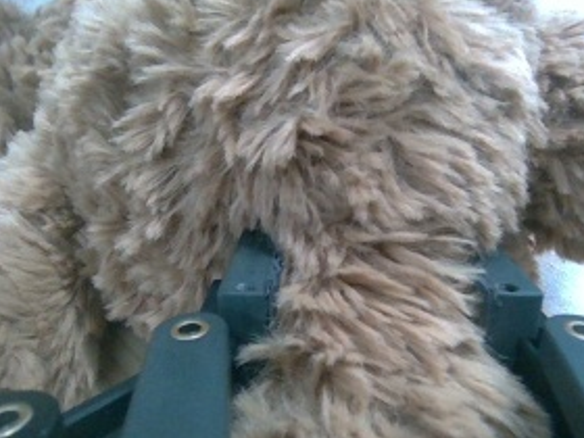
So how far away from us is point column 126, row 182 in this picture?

0.092 m or so.

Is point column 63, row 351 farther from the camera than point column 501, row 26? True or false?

true

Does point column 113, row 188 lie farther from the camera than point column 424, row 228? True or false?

true

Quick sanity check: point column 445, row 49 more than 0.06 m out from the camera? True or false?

true

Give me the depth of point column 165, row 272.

About 0.092 m from the camera.

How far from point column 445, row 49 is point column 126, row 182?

approx 0.064 m

